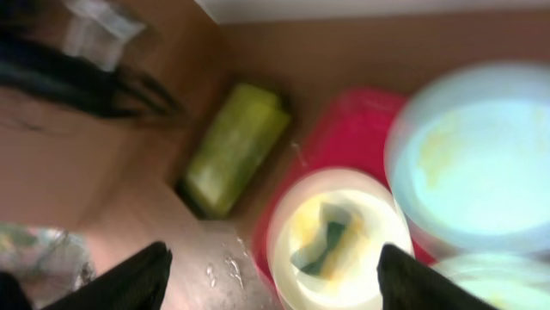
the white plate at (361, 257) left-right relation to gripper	right
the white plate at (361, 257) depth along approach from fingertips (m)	0.185
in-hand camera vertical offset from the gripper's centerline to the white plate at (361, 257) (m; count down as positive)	0.185
